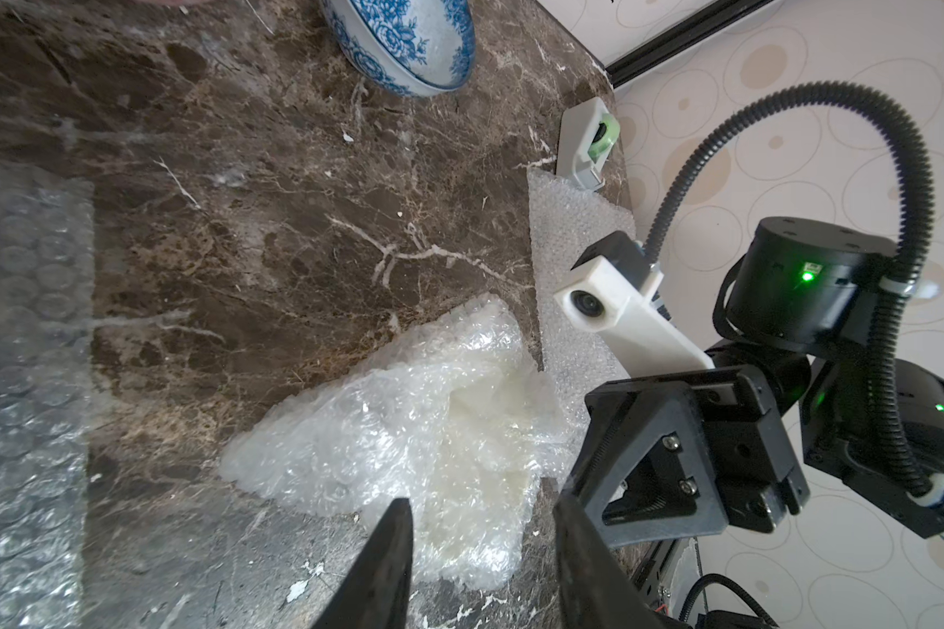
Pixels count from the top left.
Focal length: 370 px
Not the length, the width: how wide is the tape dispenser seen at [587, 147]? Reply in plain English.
The true width of the tape dispenser seen at [587, 147] is 7 cm.
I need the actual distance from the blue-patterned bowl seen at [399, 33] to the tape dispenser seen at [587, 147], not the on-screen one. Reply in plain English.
The distance of the blue-patterned bowl seen at [399, 33] from the tape dispenser seen at [587, 147] is about 26 cm.
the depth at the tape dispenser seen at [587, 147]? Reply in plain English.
From the viewpoint of this photo, the tape dispenser seen at [587, 147] is 45 cm away.
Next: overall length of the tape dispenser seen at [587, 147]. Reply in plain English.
A ruler laid along the tape dispenser seen at [587, 147] would read about 11 cm.
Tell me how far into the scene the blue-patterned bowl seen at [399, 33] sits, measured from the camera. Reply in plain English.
The camera sees the blue-patterned bowl seen at [399, 33] at a depth of 28 cm.
